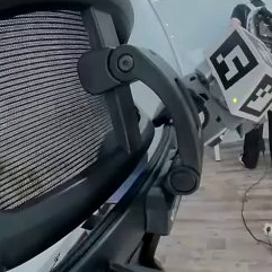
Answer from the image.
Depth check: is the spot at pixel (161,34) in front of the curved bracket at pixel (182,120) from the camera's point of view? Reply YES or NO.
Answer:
NO.
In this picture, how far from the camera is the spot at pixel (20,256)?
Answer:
6.6 centimetres.
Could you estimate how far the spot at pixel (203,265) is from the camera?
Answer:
96.4 centimetres.
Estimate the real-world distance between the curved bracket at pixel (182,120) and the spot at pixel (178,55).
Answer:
276.2 centimetres.
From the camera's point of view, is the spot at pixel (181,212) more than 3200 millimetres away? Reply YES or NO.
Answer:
NO.
